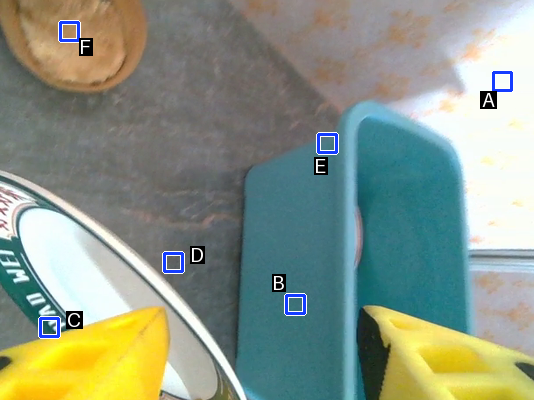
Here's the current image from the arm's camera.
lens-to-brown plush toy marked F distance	26 cm
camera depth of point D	37 cm
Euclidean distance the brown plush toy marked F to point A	49 cm
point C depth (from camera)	22 cm
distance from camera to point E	33 cm
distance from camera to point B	33 cm
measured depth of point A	44 cm
